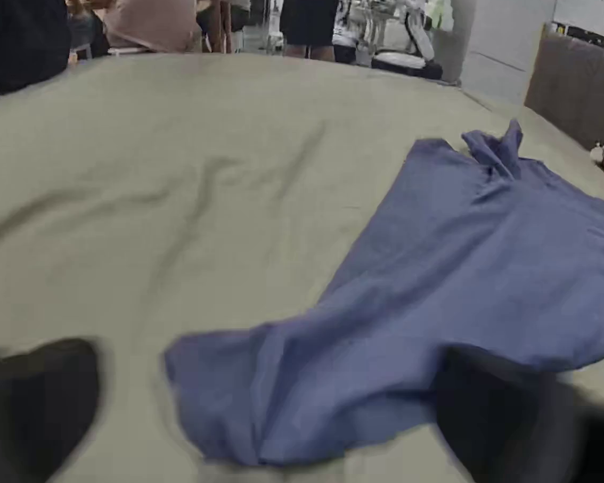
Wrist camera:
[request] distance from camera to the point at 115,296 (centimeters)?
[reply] 16.9 cm
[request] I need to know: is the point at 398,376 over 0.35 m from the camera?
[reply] no
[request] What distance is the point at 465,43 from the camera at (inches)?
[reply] 93.5 in
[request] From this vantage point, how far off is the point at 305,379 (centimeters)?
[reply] 14.9 cm
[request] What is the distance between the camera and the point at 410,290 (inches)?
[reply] 7.9 in
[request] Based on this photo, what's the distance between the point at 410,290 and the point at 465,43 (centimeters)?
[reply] 337.9 cm
